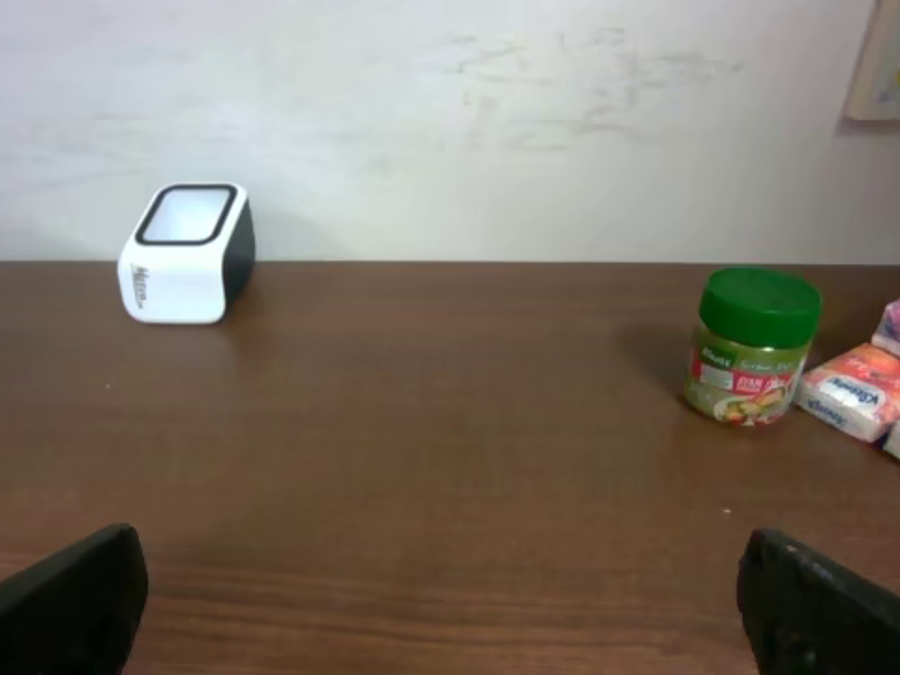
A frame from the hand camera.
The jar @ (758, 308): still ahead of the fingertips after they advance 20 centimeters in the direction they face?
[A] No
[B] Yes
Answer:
[B]
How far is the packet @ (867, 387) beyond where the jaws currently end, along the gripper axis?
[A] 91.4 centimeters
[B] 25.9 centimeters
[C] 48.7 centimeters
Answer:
[B]
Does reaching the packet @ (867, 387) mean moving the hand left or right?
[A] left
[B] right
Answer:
[B]
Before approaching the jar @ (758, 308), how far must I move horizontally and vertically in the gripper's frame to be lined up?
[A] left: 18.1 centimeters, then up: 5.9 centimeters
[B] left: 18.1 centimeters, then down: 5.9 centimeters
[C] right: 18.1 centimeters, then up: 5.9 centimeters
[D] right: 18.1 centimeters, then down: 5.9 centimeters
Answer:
[D]
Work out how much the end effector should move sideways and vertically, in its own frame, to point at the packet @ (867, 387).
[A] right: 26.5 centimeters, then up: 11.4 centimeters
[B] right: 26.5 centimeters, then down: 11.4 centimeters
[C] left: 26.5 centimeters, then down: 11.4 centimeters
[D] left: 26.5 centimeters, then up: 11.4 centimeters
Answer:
[B]
